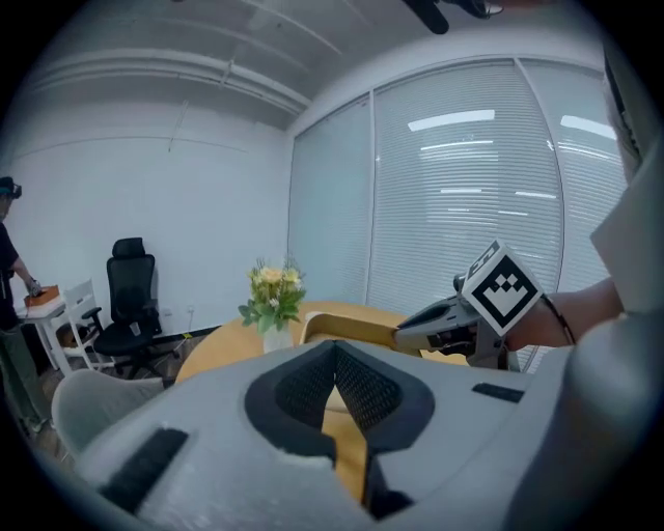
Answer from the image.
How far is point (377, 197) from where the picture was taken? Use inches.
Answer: That's 39.5 inches.
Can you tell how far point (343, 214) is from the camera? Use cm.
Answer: Approximately 121.8 centimetres.
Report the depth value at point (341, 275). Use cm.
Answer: I'd estimate 127.8 centimetres.
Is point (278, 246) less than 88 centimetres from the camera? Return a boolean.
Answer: False
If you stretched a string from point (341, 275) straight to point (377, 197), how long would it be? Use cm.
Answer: Best guess: 65.6 centimetres.
